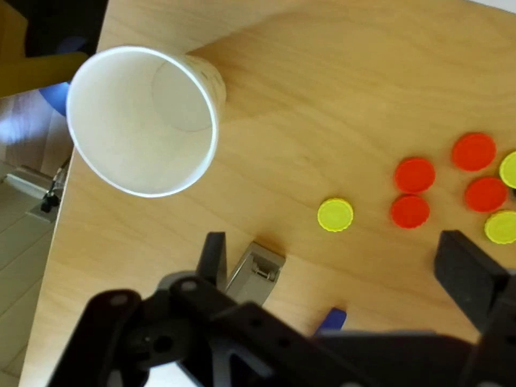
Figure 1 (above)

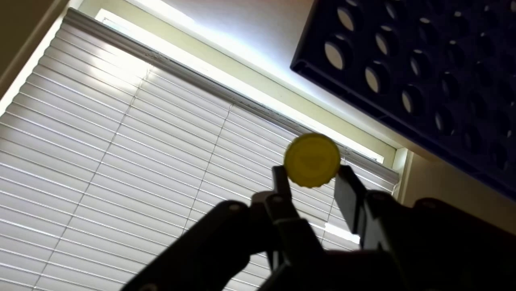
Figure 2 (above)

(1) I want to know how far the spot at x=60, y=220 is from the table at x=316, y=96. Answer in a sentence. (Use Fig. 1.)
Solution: It comes to 28.3 centimeters.
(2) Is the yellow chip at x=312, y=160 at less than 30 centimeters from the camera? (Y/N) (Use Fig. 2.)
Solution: Y
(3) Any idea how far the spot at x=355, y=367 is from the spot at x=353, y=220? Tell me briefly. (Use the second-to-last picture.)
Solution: 28.7 centimeters
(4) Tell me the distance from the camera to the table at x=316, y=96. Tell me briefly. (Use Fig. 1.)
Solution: Roughly 32.2 centimeters.
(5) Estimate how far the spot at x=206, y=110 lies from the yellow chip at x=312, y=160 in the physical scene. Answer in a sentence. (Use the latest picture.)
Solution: My estimate is 52.2 centimeters.
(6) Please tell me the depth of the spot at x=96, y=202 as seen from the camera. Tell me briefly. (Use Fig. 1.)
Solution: 39.0 centimeters.
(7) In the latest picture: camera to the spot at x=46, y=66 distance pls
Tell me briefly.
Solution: Looks like 55.5 centimeters.
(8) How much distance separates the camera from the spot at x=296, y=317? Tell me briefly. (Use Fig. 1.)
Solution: Maybe 41.6 centimeters.
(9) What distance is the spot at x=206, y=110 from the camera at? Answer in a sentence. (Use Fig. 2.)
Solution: The camera is 65.5 centimeters from the spot at x=206, y=110.
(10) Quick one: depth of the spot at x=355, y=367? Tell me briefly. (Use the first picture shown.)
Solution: Approximately 8.2 centimeters.
